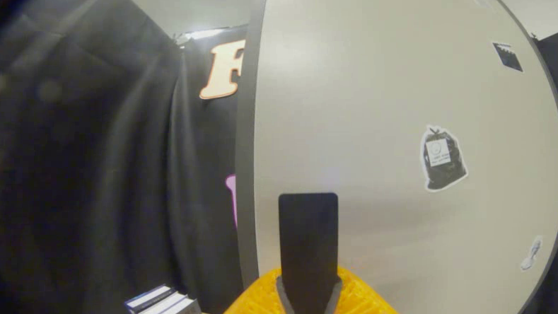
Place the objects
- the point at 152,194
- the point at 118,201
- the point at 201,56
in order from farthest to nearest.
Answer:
the point at 201,56, the point at 152,194, the point at 118,201

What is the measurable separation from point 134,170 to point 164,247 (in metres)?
0.319

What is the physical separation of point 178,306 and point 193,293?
360 mm

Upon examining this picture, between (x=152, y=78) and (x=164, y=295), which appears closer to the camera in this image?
(x=164, y=295)

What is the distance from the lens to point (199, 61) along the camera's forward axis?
2.995ft

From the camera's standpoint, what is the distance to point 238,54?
84.7 centimetres

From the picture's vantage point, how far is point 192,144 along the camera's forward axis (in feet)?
2.641

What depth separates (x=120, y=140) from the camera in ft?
1.966

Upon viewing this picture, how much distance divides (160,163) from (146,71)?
0.393 m

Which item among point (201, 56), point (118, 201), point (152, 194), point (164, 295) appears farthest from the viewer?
point (201, 56)

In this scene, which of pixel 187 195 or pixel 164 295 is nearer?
pixel 164 295

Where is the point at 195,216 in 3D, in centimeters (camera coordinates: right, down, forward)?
(-29.4, 22.6, 74.2)

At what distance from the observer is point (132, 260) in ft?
1.795

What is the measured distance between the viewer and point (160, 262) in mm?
649

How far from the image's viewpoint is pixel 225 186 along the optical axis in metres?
0.771

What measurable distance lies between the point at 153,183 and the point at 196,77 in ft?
1.691

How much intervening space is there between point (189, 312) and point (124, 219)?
36.9 cm

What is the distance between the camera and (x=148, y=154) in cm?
71.5

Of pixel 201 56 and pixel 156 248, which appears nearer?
pixel 156 248

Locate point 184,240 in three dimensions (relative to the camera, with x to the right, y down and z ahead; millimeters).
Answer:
(-340, 326, 718)

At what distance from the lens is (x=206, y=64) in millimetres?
901

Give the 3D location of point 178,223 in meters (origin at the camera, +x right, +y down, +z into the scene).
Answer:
(-0.362, 0.257, 0.736)

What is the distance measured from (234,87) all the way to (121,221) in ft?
2.113
